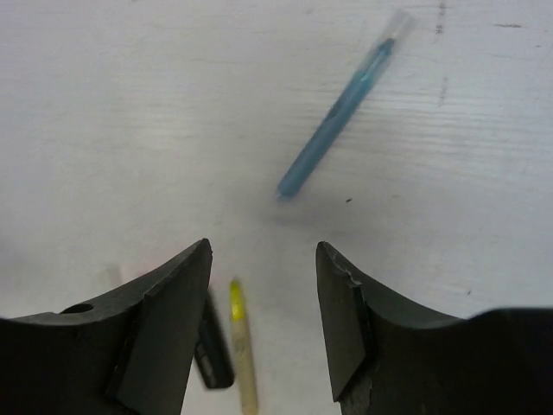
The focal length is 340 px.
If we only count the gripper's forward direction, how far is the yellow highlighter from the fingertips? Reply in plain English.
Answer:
Still 0.011 m.
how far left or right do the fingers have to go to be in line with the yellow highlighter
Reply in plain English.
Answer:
My estimate is 0.020 m to the left.
